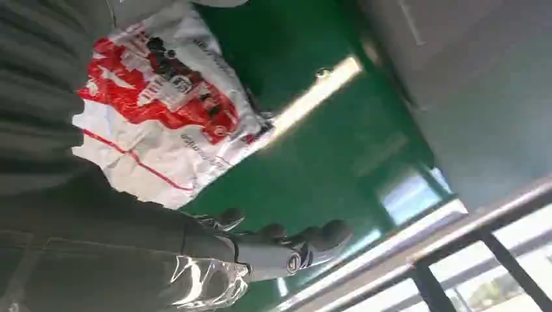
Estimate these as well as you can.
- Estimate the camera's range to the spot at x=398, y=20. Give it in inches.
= 6.1
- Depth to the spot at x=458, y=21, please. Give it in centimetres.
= 16.5
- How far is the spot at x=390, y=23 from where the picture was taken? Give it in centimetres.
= 15.7
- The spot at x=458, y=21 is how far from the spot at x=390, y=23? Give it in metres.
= 0.045
